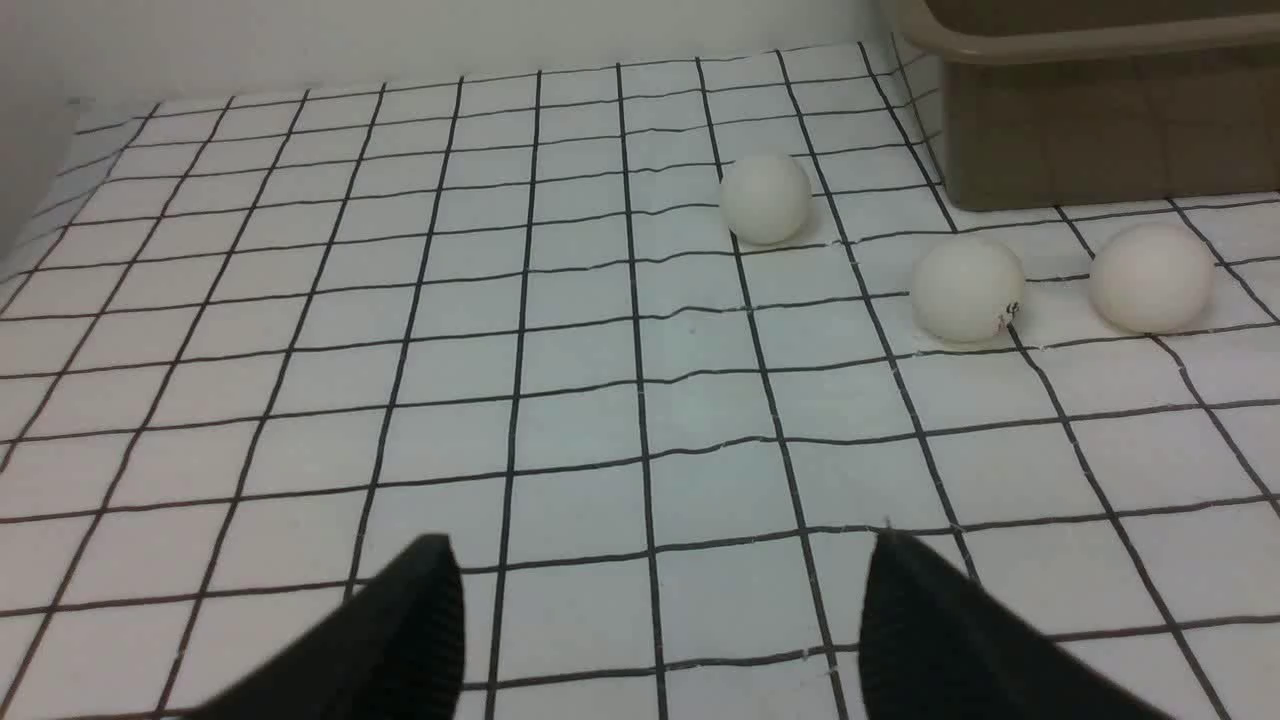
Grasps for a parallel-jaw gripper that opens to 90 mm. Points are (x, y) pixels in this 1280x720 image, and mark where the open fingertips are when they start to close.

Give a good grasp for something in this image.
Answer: [[1038, 296], [1255, 309]]

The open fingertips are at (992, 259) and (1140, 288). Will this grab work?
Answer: No

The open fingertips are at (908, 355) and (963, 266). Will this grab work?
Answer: Yes

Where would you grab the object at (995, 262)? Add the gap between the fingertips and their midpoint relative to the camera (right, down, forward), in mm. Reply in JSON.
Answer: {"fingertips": [[890, 292], [1038, 319]], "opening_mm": 55, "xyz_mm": [123, -26, 349]}

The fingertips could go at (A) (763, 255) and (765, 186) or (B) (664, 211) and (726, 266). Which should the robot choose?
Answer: A

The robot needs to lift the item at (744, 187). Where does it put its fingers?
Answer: [[684, 227], [849, 214]]

